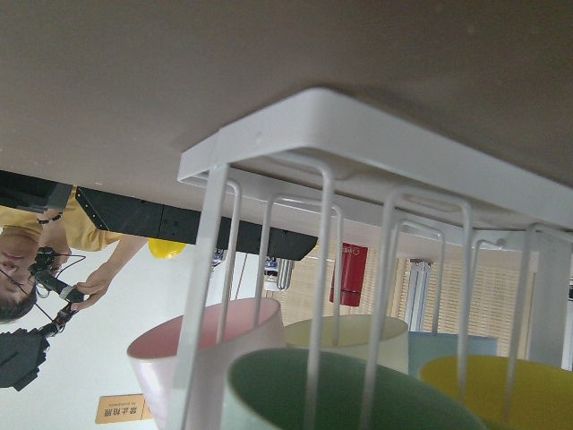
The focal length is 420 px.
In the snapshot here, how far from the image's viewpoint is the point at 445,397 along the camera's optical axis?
0.466 ft

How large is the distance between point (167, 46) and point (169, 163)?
15.4 centimetres

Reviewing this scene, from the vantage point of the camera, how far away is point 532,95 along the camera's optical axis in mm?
88

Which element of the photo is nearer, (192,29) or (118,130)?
(192,29)

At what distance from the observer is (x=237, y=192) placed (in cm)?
19.8

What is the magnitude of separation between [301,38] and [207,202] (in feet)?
0.284

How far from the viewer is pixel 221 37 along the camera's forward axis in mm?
85

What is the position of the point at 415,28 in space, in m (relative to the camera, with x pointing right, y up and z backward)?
(0.022, 0.032, -0.071)

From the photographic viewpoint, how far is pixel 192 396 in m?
0.166

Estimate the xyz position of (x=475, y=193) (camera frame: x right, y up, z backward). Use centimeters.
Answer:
(5.7, 0.7, -12.6)

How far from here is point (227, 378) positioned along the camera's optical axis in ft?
0.464

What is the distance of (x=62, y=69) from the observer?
118 mm

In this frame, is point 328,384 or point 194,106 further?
point 328,384

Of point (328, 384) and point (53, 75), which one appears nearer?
point (53, 75)

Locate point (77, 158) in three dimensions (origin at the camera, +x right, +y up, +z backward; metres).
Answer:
(-0.140, 0.040, -0.278)

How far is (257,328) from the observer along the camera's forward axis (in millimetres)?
184

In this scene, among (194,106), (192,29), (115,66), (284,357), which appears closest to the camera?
(192,29)

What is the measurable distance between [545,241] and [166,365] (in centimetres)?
22.9

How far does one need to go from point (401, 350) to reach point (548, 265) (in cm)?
11.2

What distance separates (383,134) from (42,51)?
0.298ft

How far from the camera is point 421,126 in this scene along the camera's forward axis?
4.55 inches

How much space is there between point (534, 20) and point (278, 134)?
0.205 feet

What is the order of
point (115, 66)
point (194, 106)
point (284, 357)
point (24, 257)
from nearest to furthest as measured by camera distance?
1. point (115, 66)
2. point (194, 106)
3. point (284, 357)
4. point (24, 257)
